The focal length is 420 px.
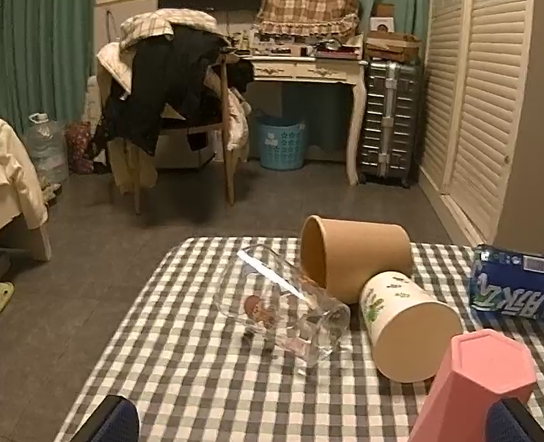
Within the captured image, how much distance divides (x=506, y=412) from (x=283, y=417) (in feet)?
0.683

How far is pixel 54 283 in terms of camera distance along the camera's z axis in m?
1.382

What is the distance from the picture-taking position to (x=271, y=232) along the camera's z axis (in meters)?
1.750

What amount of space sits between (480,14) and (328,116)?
1.199 meters

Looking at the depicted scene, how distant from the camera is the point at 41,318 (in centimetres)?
118.8

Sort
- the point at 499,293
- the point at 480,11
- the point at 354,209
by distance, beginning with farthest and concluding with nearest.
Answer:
the point at 354,209
the point at 480,11
the point at 499,293

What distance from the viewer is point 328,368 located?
0.314m

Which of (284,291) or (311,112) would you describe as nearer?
(284,291)

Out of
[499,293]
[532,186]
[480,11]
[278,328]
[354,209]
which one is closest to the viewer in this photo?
[278,328]

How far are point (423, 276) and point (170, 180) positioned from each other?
6.882ft

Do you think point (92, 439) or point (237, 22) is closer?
point (92, 439)

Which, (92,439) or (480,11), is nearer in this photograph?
(92,439)

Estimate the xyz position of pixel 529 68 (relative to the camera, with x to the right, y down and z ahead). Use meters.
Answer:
(0.701, -0.459, 0.971)

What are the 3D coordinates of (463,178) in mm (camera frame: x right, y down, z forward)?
(816, -200, 1679)

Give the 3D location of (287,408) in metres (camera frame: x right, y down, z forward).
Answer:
(0.009, 0.132, 0.276)

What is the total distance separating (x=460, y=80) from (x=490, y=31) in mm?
334

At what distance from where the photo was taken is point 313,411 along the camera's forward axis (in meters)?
0.273

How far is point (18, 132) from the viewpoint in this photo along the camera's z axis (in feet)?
9.987

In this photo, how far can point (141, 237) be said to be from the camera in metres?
1.711

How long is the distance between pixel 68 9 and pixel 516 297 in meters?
3.393

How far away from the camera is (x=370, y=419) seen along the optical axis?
26.4cm

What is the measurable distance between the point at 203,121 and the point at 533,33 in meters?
1.349

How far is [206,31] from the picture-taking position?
158.5 cm
